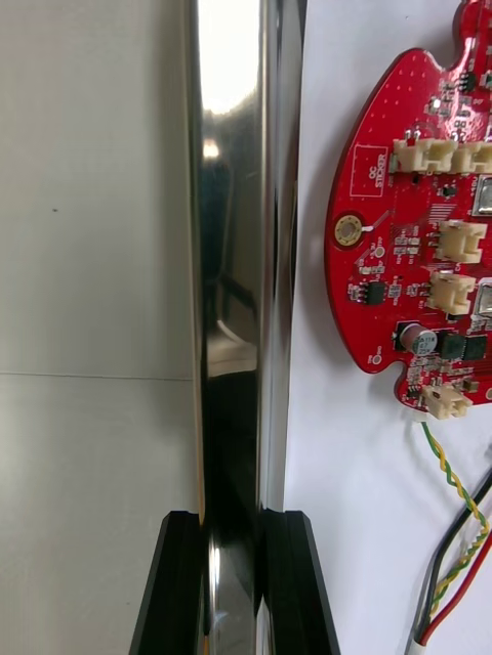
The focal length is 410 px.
Measured from the camera, the spot at pixel 299,128 sits behind the spot at pixel 222,228 by 3 cm.
Measured from the camera, the spot at pixel 379,588 sits behind the spot at pixel 240,81 by 9 cm.
Measured from the camera, the spot at pixel 462,570 sits behind the spot at pixel 83,27 by 7 cm.
The actual distance between the spot at pixel 299,128 and the spot at pixel 222,228 is close to 5 cm.
A string stretched from the spot at pixel 462,570 to the spot at pixel 449,447 would measure 6 cm.
The spot at pixel 449,447 is at a depth of 13 cm.
Measured point to point, the spot at pixel 83,27 and the spot at pixel 379,588 are 20 cm apart.
